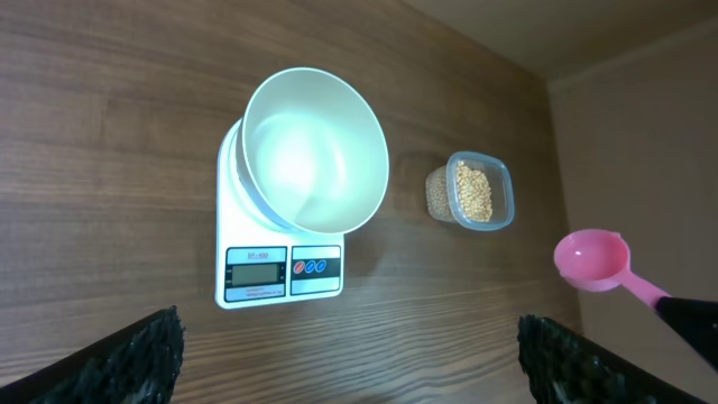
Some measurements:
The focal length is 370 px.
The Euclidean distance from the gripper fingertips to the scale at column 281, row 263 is 12.4 in.
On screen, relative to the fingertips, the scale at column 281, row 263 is higher.
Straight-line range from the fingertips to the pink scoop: 16.9 in.
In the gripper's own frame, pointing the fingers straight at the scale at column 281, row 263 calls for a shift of 3.4 in left and 6.4 in down.
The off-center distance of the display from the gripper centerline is 4.5 in left.
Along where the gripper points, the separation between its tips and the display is 9.2 in.
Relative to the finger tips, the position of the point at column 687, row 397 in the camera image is lower.
